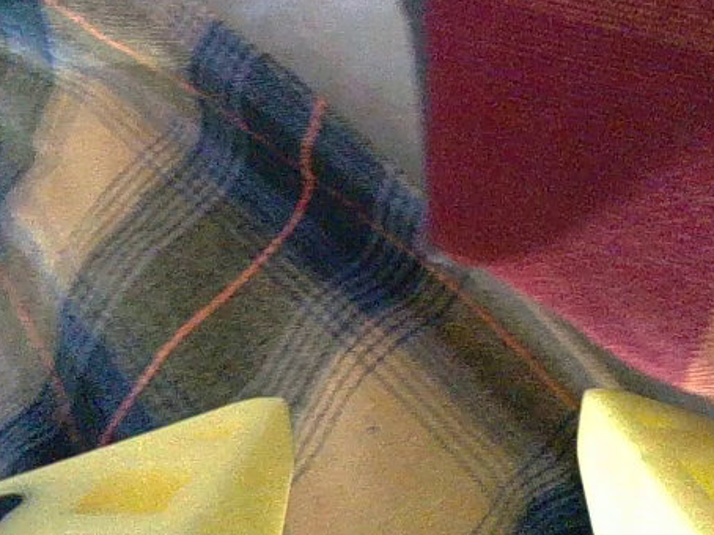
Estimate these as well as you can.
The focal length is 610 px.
If I wanted my jaws lined up with the plaid cloth at 162,239, how far would I slide sideways? No need to be exact. 80 mm to the left
would 40 mm of forward travel leave the gripper short of the plaid cloth at 162,239
(Y/N) Y
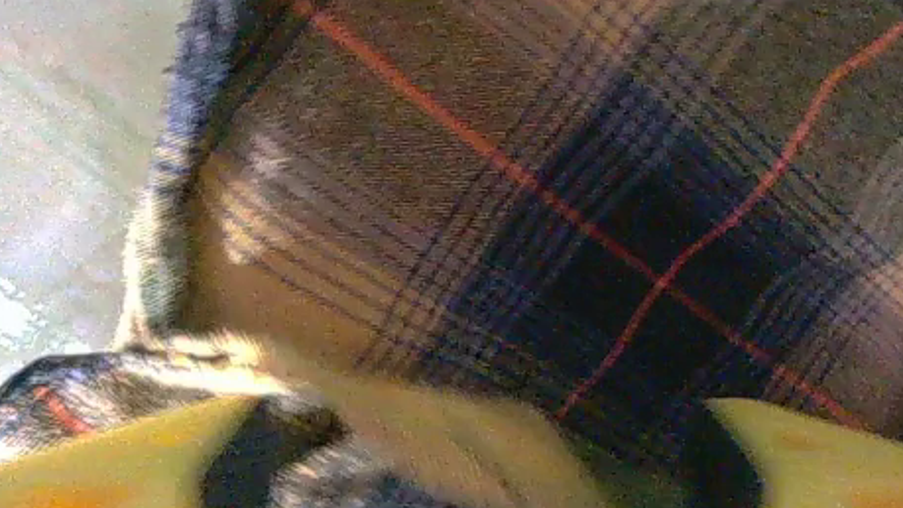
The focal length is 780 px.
If I wanted my jaws lined up with the plaid cloth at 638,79, how far would I slide sideways? No need to be exact. 25 mm to the right
would 65 mm of forward travel leave the gripper short of the plaid cloth
(Y/N) N
